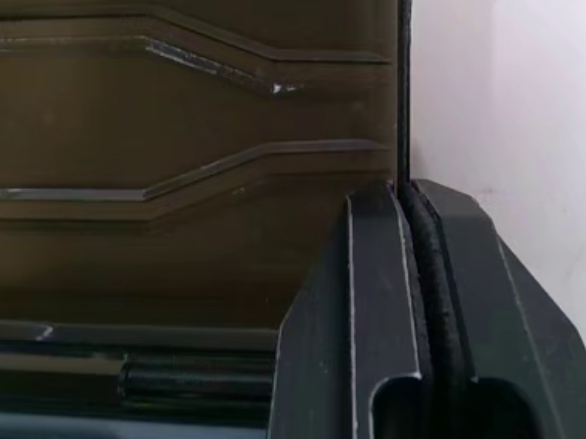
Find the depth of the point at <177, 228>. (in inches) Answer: ~4.1 in
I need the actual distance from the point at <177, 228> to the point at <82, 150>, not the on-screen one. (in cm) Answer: ~2.2 cm
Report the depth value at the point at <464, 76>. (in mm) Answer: ~105 mm
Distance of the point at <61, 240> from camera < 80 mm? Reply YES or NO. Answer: NO
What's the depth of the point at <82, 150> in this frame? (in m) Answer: ~0.107 m
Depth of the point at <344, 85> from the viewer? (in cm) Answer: ~9.8 cm
